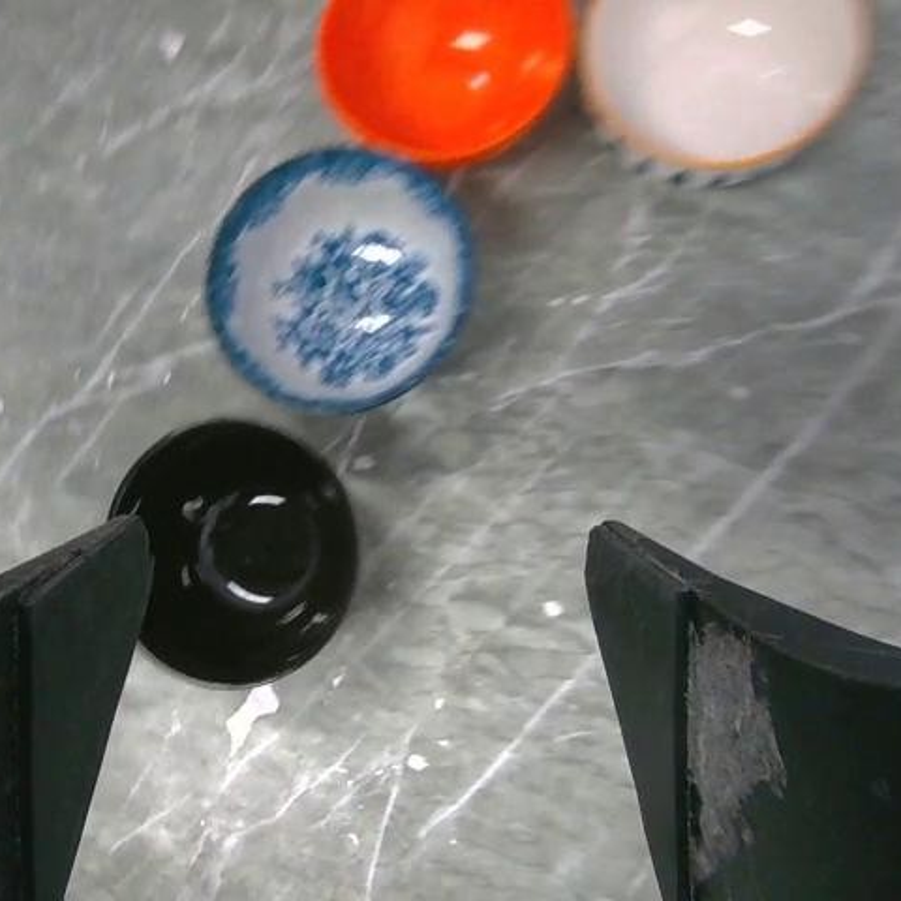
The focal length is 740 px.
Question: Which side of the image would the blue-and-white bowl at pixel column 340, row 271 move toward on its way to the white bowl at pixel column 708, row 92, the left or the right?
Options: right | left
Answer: right

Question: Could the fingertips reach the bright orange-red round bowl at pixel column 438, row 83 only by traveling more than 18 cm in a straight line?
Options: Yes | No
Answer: Yes

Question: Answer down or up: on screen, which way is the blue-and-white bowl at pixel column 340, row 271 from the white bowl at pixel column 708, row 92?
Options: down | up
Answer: down

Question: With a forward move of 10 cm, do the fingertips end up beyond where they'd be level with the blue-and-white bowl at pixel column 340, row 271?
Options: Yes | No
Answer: No

